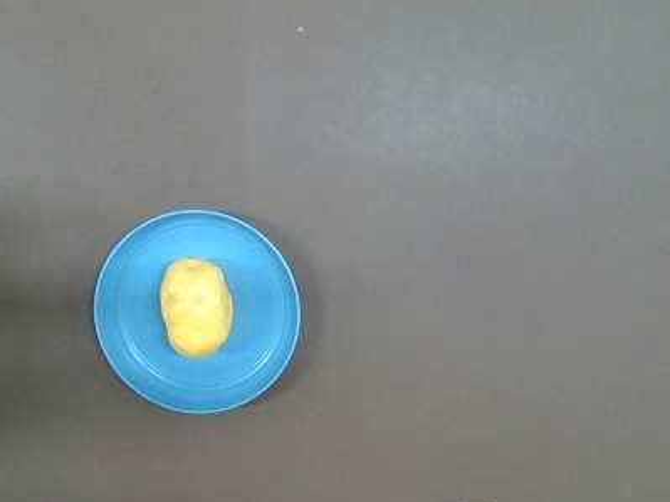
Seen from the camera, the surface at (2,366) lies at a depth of 25.0 in.
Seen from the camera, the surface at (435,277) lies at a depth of 24.9 in.
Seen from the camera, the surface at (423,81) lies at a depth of 24.2 in.
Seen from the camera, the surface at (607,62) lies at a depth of 24.3 in.
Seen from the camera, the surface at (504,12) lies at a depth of 24.0 in.
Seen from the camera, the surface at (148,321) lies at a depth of 24.5 in.
